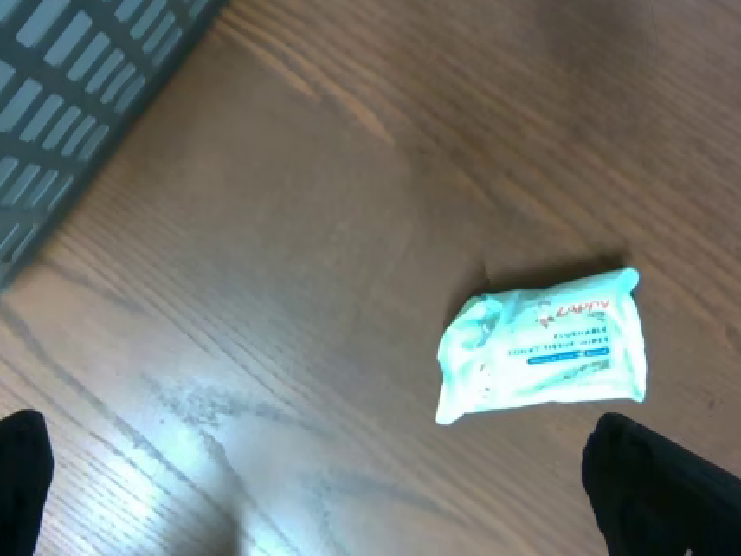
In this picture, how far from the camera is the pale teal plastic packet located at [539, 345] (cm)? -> Roughly 33.7 cm.
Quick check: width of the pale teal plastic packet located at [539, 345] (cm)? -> 6.5 cm, roughly.
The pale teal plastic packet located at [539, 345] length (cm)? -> Around 12.0 cm long.
